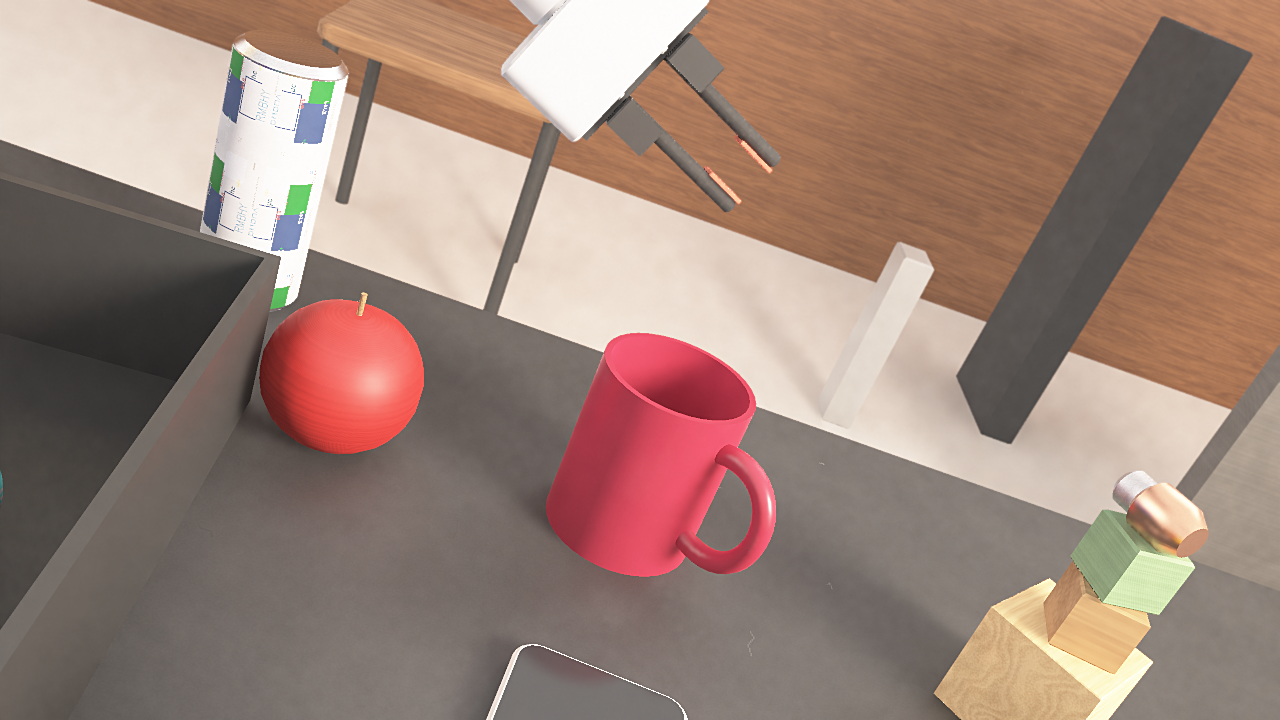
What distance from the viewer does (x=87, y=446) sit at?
41.8cm

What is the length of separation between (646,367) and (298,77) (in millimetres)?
208

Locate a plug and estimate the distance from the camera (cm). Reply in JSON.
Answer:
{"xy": [1161, 514], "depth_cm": 40.9}

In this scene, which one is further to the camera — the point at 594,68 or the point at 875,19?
the point at 875,19

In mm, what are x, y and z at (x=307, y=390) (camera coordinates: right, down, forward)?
(-136, 13, 435)

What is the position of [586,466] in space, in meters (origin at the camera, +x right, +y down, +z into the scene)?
(-0.023, 0.046, 0.461)

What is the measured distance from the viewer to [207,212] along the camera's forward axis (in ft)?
1.726

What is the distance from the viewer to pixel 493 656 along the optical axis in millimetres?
403

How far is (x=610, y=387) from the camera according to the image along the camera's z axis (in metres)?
0.446

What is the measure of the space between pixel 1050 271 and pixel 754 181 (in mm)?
892

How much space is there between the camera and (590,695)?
1.284ft

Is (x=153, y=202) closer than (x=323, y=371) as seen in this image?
No

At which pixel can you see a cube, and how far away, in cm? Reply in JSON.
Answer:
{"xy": [1128, 566], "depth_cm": 41.6}

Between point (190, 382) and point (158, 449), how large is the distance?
0.032 metres

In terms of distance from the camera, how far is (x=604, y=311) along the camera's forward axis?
7.395ft

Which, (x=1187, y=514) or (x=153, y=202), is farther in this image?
(x=153, y=202)

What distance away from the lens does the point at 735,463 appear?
444 millimetres

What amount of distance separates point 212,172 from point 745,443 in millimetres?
318

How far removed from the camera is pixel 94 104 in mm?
2248
